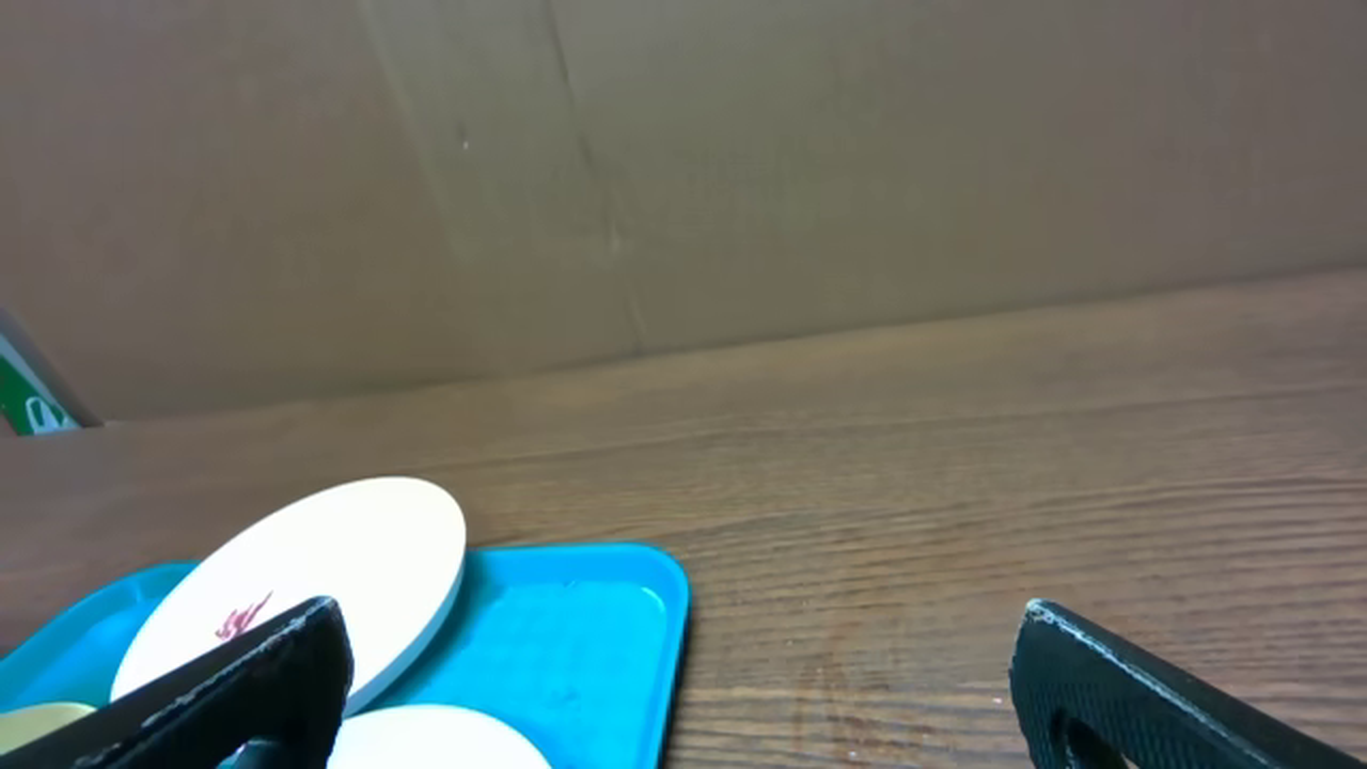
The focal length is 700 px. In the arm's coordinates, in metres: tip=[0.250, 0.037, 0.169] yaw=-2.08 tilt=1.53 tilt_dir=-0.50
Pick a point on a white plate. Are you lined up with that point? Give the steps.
White plate: pixel (364, 545)
Going straight down, the gripper lands: below the image
Gap right in the image: about -0.237 m
Gap up in the image: about 0.269 m
Image right, in the arm's axes = (cos(yaw), sin(yaw)) = (cos(-2.08), sin(-2.08)) = (-0.487, -0.873)
Image up, in the arm's axes = (-sin(yaw), cos(yaw)) = (0.873, -0.487)
Move = gap right * image right + gap up * image up = -0.237 * (-0.487, -0.873) + 0.269 * (0.873, -0.487) = (0.350, 0.076) m
New position = tip + move = (0.250, 0.037) + (0.350, 0.076) = (0.600, 0.113) m
Distance to move = sqrt(0.350^2 + 0.076^2) = 0.358 m
Lined up (within 0.02 m)? 0.358 >= 0.02, so no
